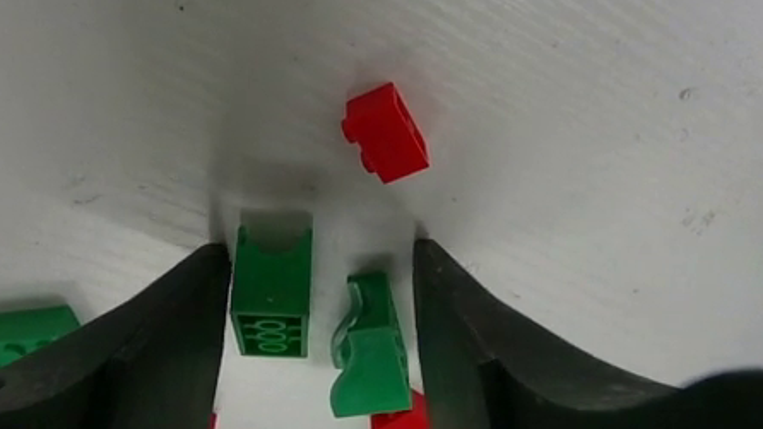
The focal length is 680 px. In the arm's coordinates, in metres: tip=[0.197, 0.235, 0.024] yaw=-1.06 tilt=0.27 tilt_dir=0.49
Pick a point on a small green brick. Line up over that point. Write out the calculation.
Small green brick: at (269, 296)
Where the gripper would land: (320, 256)
Offset right in the image ≈ -0.010 m
Offset up in the image ≈ 0.000 m
Image right, in the arm's axes = (cos(yaw), sin(yaw)) = (cos(-1.06), sin(-1.06)) = (0.489, -0.872)
Image up, in the arm's axes = (-sin(yaw), cos(yaw)) = (0.872, 0.489)
Move = offset right × image right + offset up × image up = -0.010 × (0.489, -0.872) + 0.000 × (0.872, 0.489) = (-0.005, 0.009) m
Target = tip + move = (0.197, 0.235) + (-0.005, 0.009) = (0.192, 0.244) m
Length of the move = √((-0.005)² + 0.009²) = 0.010 m
Lined up to begin with (within 0.02 m)? 0.010 < 0.02, so yes
